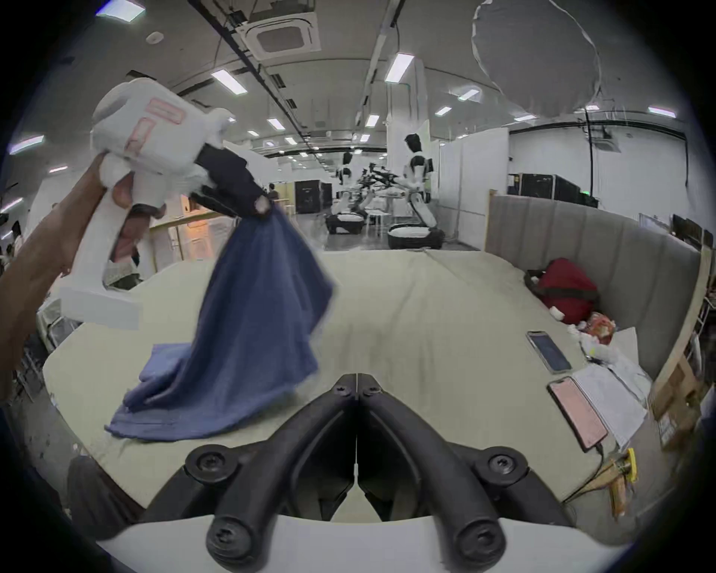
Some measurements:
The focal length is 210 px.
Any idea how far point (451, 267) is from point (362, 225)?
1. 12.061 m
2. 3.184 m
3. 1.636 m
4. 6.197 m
2.
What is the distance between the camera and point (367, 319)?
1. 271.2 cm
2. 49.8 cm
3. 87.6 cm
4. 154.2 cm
2.
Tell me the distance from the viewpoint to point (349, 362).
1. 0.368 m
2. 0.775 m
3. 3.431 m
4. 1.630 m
1.
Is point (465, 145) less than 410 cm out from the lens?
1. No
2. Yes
2.
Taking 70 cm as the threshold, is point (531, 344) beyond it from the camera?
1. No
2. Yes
1.
